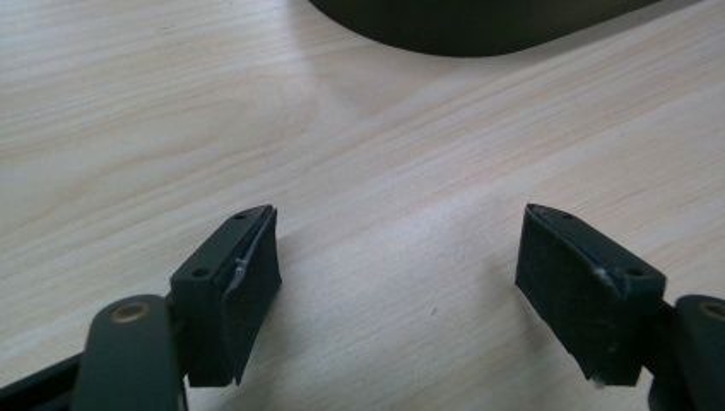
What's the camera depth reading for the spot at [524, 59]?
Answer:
Around 5.9in.
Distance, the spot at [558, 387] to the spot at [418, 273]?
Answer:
Around 1.8in.
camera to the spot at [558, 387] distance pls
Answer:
Around 3.8in.
